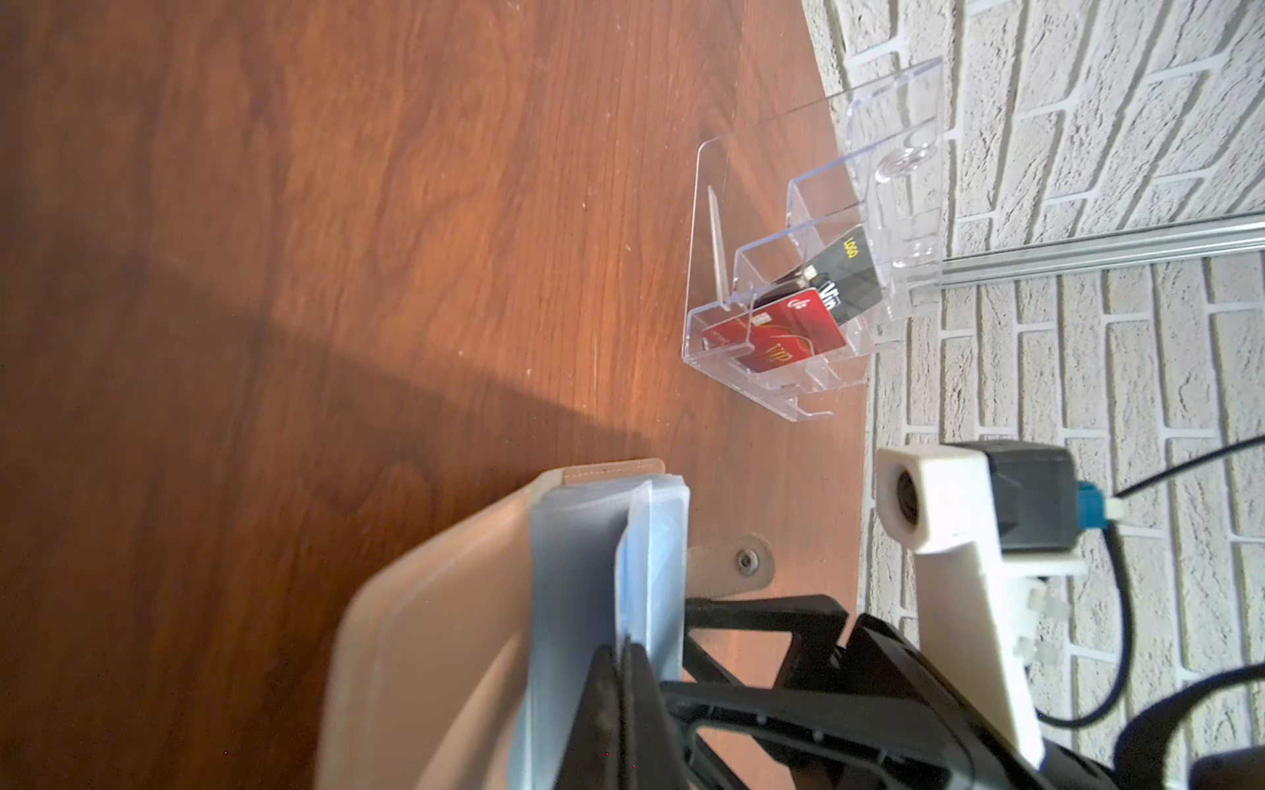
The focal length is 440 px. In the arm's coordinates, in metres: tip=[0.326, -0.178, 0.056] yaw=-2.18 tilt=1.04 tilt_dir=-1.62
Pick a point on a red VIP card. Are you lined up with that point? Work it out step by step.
Red VIP card: at (792, 324)
Where the gripper would land, going straight down: (486, 605)
Error right in the image ≈ 0.150 m
Error up in the image ≈ 0.089 m
Image right, in the arm's axes = (cos(yaw), sin(yaw)) = (cos(-2.18), sin(-2.18)) = (-0.572, -0.820)
Image up, in the arm's axes = (-sin(yaw), cos(yaw)) = (0.820, -0.572)
Move = error right * image right + error up * image up = 0.150 * (-0.572, -0.820) + 0.089 * (0.820, -0.572) = (-0.013, -0.174) m
Goal = tip + move = (0.326, -0.178) + (-0.013, -0.174) = (0.313, -0.352) m
Distance to move = sqrt((-0.013)^2 + (-0.174)^2) = 0.174 m
Lined up (within 0.02 m)? 0.174 >= 0.02, so no
